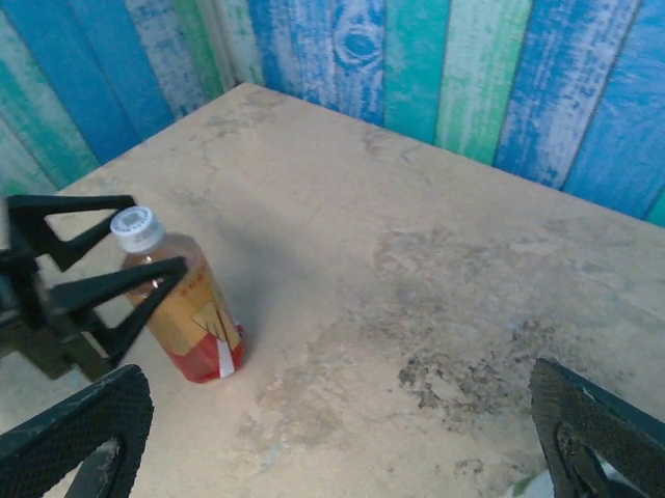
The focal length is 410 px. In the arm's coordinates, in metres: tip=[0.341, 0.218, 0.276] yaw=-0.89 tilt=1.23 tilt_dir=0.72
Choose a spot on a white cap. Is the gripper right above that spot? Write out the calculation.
White cap: at (137, 228)
Spot straight below the gripper: below the image
Offset right in the image ≈ -0.144 m
Offset up in the image ≈ 0.151 m
Image right, in the arm's axes = (cos(yaw), sin(yaw)) = (cos(-0.89), sin(-0.89)) = (0.629, -0.777)
Image up, in the arm's axes = (-sin(yaw), cos(yaw)) = (0.777, 0.629)
Move = offset right · image right + offset up · image up = -0.144 · (0.629, -0.777) + 0.151 · (0.777, 0.629) = (0.027, 0.207) m
Target = tip + move = (0.341, 0.218) + (0.027, 0.207) = (0.368, 0.425) m
Length of the move = √(0.027² + 0.207²) = 0.209 m
Lined up (within 0.02 m)? 0.209 ≥ 0.02, so no
